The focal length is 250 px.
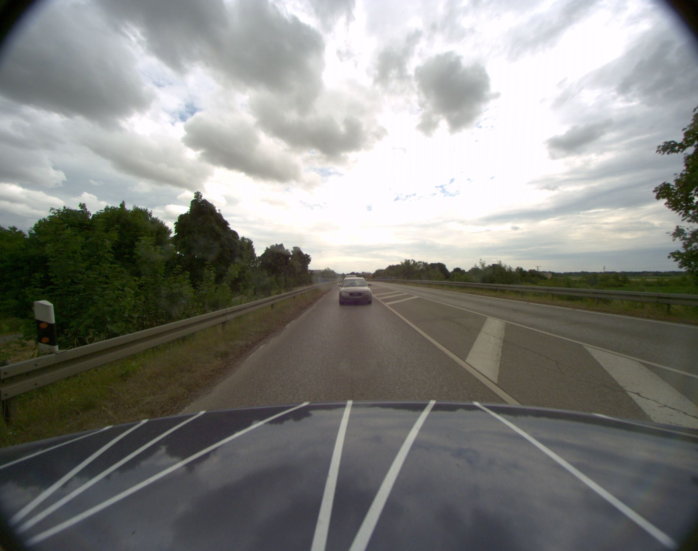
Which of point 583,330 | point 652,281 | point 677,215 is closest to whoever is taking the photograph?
point 583,330

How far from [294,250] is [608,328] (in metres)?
45.4

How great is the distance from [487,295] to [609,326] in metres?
8.94

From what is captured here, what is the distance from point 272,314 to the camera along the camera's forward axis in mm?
9184

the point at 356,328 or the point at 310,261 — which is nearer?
the point at 356,328

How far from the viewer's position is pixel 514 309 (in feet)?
34.1

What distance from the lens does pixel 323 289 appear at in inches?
986

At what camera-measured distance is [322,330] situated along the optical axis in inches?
297

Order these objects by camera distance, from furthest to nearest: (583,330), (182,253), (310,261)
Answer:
(310,261) > (182,253) > (583,330)

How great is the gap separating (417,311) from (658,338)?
656 cm

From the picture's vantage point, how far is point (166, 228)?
22114 mm

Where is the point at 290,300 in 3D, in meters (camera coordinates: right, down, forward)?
(-3.24, 1.23, 13.28)

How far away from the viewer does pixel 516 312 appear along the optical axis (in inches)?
382

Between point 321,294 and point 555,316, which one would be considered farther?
point 321,294

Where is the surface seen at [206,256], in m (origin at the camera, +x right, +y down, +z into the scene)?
(-9.18, -1.36, 15.59)

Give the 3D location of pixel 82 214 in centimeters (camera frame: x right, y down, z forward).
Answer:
(-2116, -505, 1938)

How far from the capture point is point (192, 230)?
15.7 meters

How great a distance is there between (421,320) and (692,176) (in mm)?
8870

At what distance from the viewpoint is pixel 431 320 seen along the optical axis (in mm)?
8658

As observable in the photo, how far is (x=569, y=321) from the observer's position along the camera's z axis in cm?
772

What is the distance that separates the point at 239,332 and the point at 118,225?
66.0ft

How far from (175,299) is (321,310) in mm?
6184

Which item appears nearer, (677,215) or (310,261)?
(677,215)
